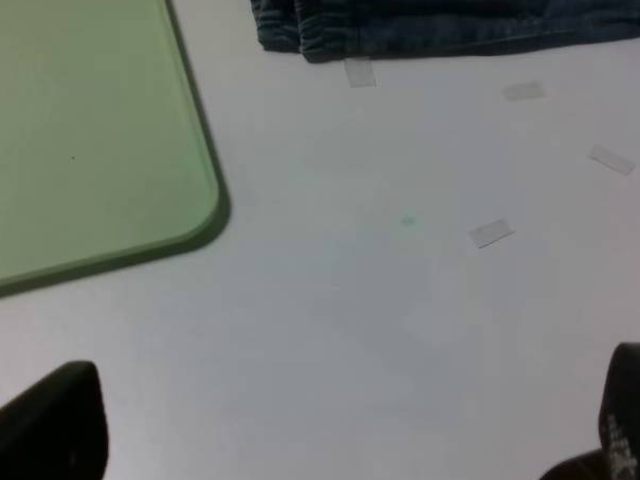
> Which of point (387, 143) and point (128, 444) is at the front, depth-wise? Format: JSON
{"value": "point (128, 444)"}
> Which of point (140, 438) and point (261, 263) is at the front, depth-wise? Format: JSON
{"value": "point (140, 438)"}
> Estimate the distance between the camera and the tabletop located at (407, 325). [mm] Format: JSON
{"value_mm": 376}
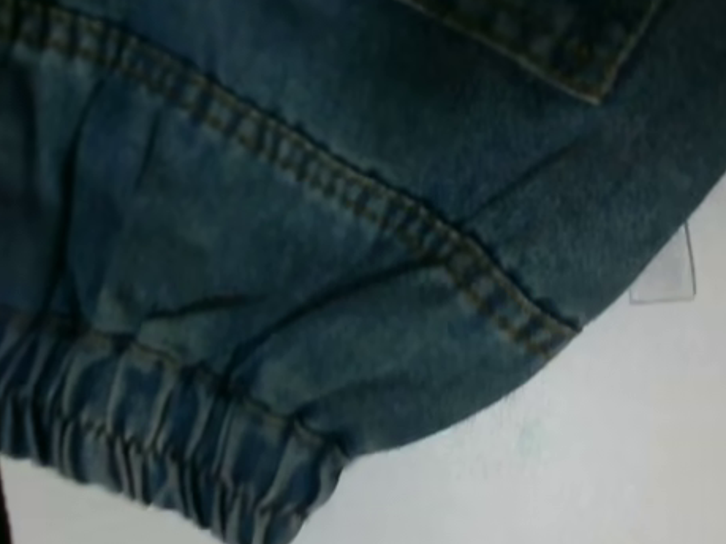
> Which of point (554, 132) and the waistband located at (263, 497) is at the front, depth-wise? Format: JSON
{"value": "point (554, 132)"}
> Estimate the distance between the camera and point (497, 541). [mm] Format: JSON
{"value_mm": 223}
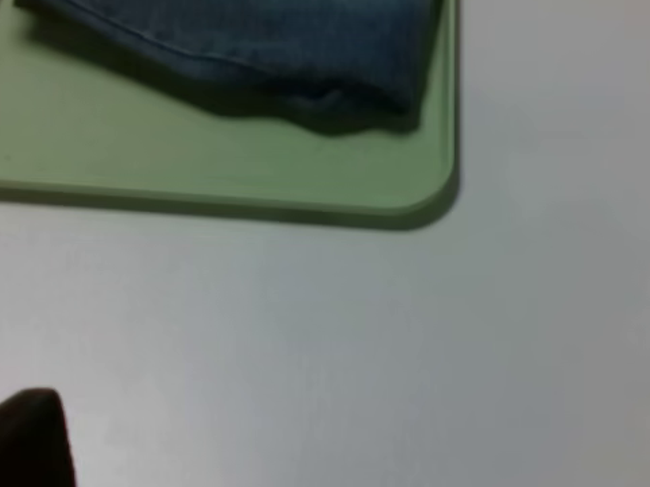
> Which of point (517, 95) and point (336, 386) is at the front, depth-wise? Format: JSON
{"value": "point (336, 386)"}
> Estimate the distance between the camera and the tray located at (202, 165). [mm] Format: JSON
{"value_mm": 415}
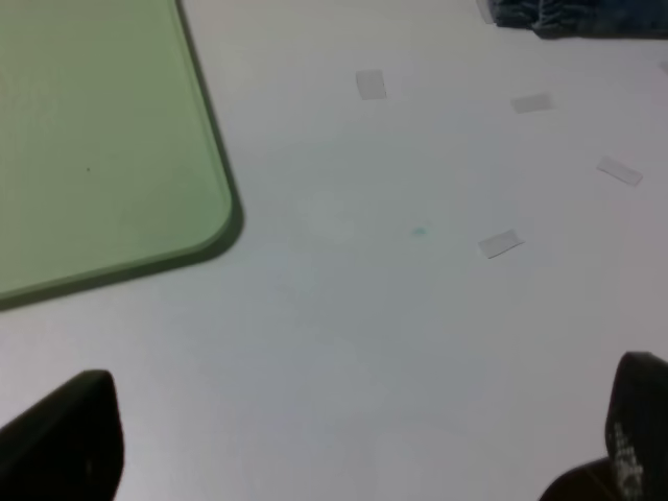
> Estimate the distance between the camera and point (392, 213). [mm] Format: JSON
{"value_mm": 419}
